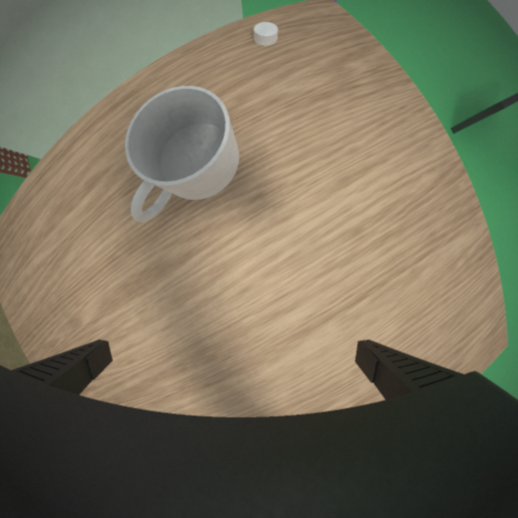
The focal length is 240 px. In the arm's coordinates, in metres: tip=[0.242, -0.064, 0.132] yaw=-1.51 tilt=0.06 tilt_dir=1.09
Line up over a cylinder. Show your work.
Cylinder: pixel (265, 33)
Spot straight below the gripper: (249, 283)
Error right in the picture ≈ 0.021 m
Error up in the picture ≈ 0.293 m
Picture right, in the arm's axes = (cos(yaw), sin(yaw)) = (cos(-1.51), sin(-1.51)) = (0.061, -0.998)
Picture up, in the arm's axes = (-sin(yaw), cos(yaw)) = (0.998, 0.061)
Move = error right × picture right + error up × picture up = 0.021 × (0.061, -0.998) + 0.293 × (0.998, 0.061) = (0.294, -0.003) m
Target = tip + move = (0.242, -0.064) + (0.294, -0.003) = (0.536, -0.067) m
Distance to move = √(0.294² + (-0.003)²) = 0.294 m
Already lined up (within 0.02 m)? 0.294 ≥ 0.02, so no
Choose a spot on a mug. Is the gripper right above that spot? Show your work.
Mug: pixel (180, 147)
Spot straight below the gripper: (249, 283)
Error right in the picture ≈ -0.072 m
Error up in the picture ≈ 0.146 m
Picture right, in the arm's axes = (cos(yaw), sin(yaw)) = (cos(-1.51), sin(-1.51)) = (0.061, -0.998)
Picture up, in the arm's axes = (-sin(yaw), cos(yaw)) = (0.998, 0.061)
Move = error right × picture right + error up × picture up = -0.072 × (0.061, -0.998) + 0.146 × (0.998, 0.061) = (0.141, 0.081) m
Target = tip + move = (0.242, -0.064) + (0.141, 0.081) = (0.383, 0.017) m
Distance to move = √(0.141² + 0.081²) = 0.163 m
Lined up (within 0.02 m)? 0.163 ≥ 0.02, so no
